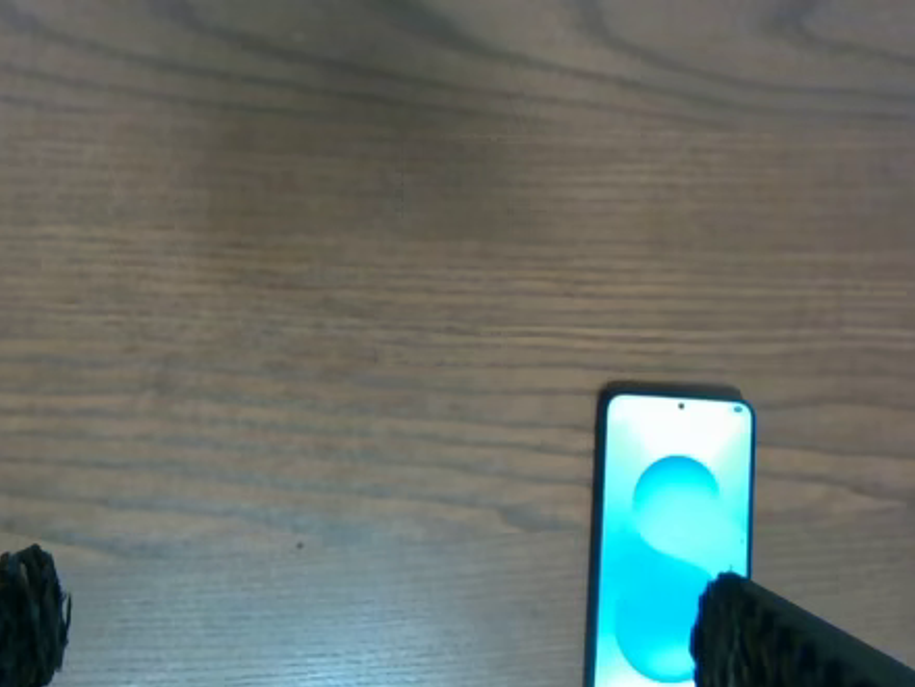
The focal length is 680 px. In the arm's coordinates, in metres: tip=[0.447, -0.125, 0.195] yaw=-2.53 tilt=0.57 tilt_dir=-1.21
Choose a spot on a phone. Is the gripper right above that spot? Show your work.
Phone: at (672, 481)
Where the gripper would land: (302, 495)
Gap right in the image ≈ 0.167 m
Gap up in the image ≈ 0.006 m
Image right, in the arm's axes = (cos(yaw), sin(yaw)) = (cos(-2.53), sin(-2.53)) = (-0.819, -0.574)
Image up, in the arm's axes = (-sin(yaw), cos(yaw)) = (0.574, -0.819)
Move = gap right × image right + gap up × image up = 0.167 × (-0.819, -0.574) + 0.006 × (0.574, -0.819) = (-0.133, -0.101) m
New position = tip + move = (0.447, -0.125) + (-0.133, -0.101) = (0.314, -0.226) m
Length of the move = √((-0.133)² + (-0.101)²) = 0.167 m
Lined up (within 0.02 m)? 0.167 ≥ 0.02, so no
